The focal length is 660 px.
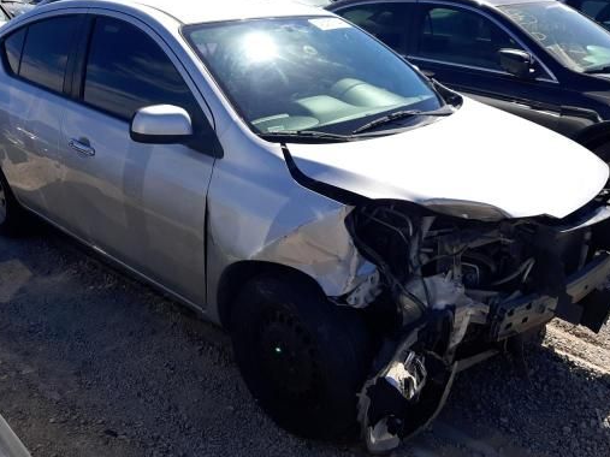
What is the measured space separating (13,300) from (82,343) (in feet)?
2.40

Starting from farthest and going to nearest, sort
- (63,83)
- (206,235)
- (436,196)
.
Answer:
(63,83) > (206,235) > (436,196)

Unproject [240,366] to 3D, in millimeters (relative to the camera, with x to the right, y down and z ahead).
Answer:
(-293, 618, 2997)

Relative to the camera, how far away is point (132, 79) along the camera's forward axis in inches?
132

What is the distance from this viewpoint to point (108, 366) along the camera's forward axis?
3.38 metres

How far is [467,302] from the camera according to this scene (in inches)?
104

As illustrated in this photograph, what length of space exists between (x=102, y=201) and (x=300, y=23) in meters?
1.47

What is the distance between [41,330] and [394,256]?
212cm

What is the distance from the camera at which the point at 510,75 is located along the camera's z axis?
5.32m

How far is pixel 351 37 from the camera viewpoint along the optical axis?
12.9 ft

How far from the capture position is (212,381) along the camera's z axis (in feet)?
10.8

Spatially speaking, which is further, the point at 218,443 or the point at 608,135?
the point at 608,135

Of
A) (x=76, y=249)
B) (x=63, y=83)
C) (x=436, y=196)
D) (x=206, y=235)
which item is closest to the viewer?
(x=436, y=196)

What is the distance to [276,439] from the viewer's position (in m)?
2.91

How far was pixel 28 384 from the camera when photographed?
3218mm

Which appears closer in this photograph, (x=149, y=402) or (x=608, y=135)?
(x=149, y=402)

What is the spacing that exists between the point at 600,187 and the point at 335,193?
1285mm

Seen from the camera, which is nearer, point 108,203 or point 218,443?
point 218,443

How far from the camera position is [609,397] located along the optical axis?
327 centimetres

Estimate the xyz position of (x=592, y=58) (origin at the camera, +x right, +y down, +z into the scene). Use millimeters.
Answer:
(2322, -1377, 5424)

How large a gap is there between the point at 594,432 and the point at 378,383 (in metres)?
1.24

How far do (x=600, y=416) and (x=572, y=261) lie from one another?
28.4 inches

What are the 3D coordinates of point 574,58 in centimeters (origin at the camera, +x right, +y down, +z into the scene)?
(213, -135, 531)
